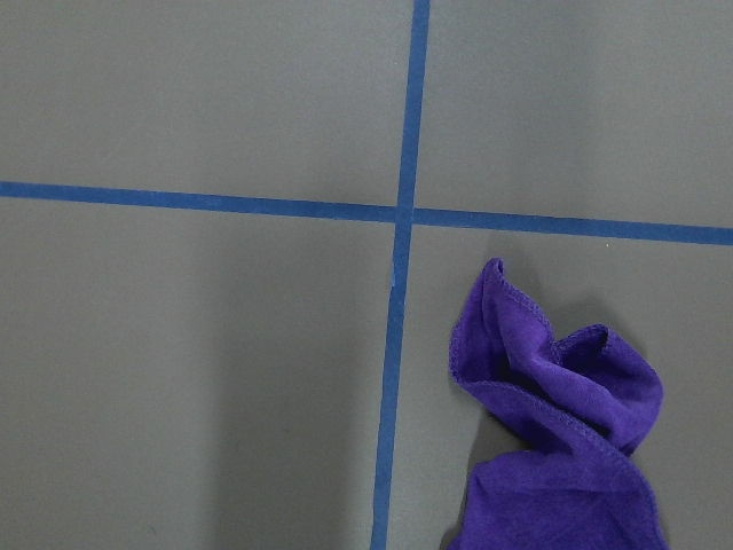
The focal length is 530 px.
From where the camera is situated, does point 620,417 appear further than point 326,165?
No

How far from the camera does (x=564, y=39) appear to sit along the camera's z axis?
318 mm

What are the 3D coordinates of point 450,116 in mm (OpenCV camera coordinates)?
(51, -96, 324)

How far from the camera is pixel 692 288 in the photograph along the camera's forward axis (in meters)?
0.31

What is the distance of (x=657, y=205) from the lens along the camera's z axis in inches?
12.36

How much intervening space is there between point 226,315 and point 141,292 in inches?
2.27

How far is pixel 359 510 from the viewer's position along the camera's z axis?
1.078 feet

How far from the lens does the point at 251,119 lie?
1.097ft

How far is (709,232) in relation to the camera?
0.31m

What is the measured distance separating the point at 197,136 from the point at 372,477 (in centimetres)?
24.1

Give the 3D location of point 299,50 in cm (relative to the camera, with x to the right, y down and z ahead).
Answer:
(-4.3, -13.9, 33.2)

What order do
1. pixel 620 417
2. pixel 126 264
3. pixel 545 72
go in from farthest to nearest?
pixel 126 264, pixel 545 72, pixel 620 417

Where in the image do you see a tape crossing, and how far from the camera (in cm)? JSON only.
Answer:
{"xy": [402, 214], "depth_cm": 32.6}

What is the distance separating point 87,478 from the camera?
0.34m

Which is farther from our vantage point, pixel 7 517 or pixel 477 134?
pixel 7 517

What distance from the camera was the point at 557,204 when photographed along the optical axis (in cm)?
31.9

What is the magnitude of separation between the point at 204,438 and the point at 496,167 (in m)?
0.25

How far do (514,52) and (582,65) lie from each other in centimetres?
4.1
